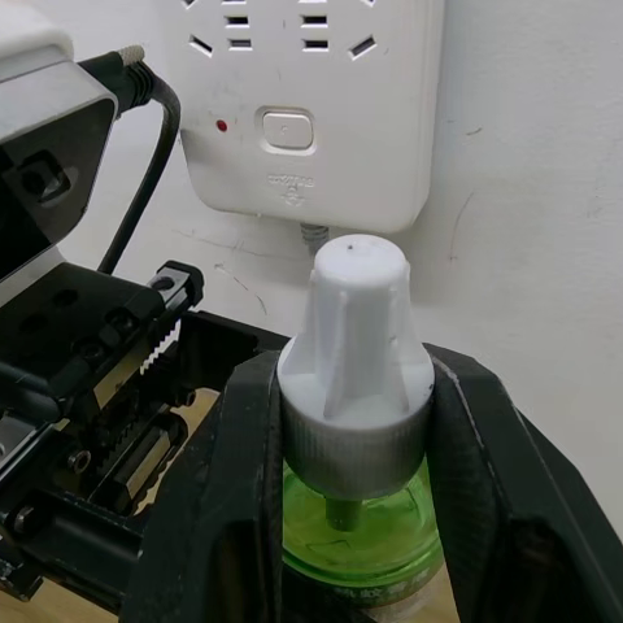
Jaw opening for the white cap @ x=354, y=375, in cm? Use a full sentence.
The physical width of the white cap @ x=354, y=375 comes out to 2.5 cm.
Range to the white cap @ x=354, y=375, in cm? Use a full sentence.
The camera sees the white cap @ x=354, y=375 at a depth of 7.6 cm.
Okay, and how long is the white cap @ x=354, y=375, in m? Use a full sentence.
The true length of the white cap @ x=354, y=375, not its pixel size, is 0.044 m.
